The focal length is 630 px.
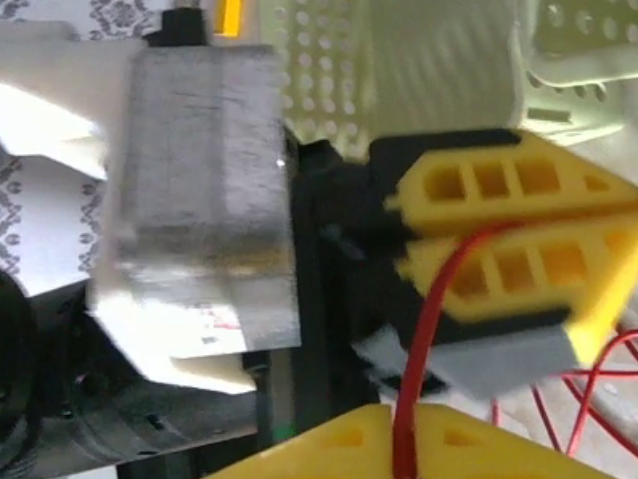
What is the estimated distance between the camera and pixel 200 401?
0.176 metres

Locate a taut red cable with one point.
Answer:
(426, 309)

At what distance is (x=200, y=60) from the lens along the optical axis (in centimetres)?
10.2

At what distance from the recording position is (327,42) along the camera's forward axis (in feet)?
1.400

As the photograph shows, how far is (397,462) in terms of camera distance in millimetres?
74

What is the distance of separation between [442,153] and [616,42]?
13.2 centimetres

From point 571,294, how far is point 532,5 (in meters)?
0.128

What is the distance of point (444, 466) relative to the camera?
0.073m

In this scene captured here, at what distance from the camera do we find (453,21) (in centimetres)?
36.6

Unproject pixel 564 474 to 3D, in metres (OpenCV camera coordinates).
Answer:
(0.027, 0.026, 0.069)

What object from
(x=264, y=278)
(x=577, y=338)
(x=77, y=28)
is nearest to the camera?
(x=264, y=278)

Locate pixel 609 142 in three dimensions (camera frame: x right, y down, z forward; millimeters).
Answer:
(136, -45, 281)

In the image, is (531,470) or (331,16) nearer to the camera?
(531,470)

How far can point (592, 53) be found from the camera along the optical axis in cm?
19.7

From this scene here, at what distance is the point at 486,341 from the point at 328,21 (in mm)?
344

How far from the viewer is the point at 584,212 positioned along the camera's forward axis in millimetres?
147

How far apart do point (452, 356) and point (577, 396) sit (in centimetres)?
19.6

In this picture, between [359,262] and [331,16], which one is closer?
[359,262]
